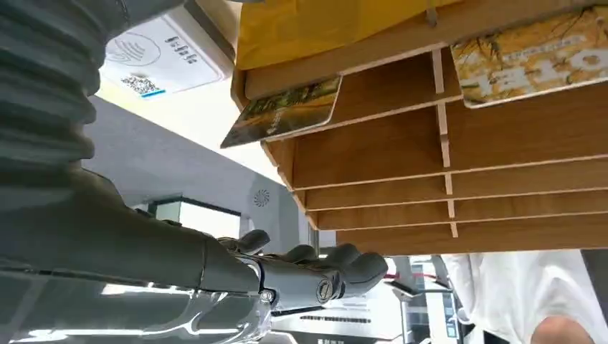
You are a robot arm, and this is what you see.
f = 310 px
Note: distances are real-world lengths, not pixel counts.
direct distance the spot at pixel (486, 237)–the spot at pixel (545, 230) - 35 mm.
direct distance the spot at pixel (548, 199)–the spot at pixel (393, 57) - 145 mm.
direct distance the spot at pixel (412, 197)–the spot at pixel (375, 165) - 33 mm.
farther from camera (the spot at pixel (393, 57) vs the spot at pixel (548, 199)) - The spot at pixel (548, 199).
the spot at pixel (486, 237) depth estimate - 220 mm.
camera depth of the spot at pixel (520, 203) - 198 mm.
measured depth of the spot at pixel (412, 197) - 203 mm.
